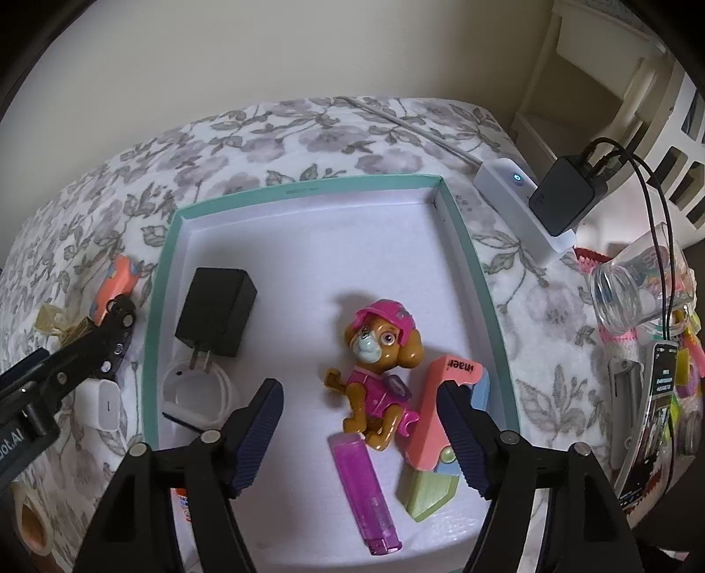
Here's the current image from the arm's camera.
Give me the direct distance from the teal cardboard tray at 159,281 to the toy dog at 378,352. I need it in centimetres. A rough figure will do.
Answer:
17 cm
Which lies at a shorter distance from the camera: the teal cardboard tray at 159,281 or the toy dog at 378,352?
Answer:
The toy dog
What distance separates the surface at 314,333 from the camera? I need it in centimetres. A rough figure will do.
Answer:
18 cm
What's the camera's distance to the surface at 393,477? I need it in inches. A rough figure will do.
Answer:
6 in
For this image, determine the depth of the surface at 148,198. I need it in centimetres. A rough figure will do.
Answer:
24 cm
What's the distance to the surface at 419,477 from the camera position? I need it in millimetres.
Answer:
132 mm
